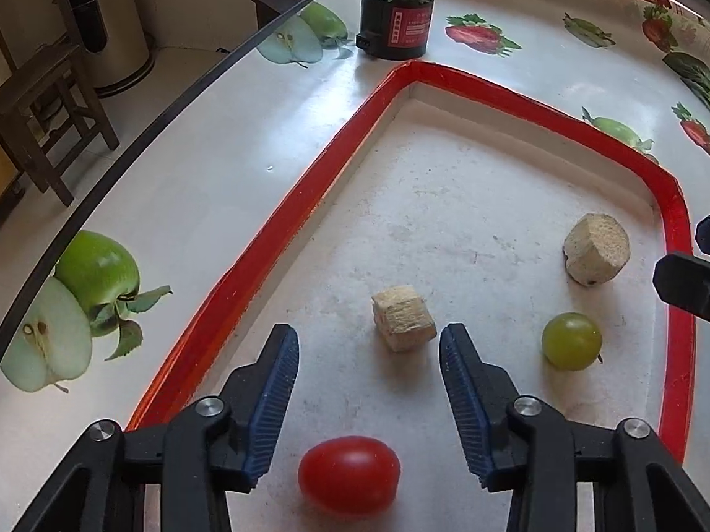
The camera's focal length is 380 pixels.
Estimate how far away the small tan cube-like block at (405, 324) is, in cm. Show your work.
Actual size ≈ 2.7 cm
Edge pixels: (388, 287), (416, 349)
Size in pixels = √((416 - 388)² + (349 - 287)²) = 68 px
Depth = focal length × actual size / size in pixels = 380 × 2.7 / 68 = 15.1 cm
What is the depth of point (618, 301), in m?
0.171
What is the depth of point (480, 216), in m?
0.195
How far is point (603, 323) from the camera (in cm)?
16.4
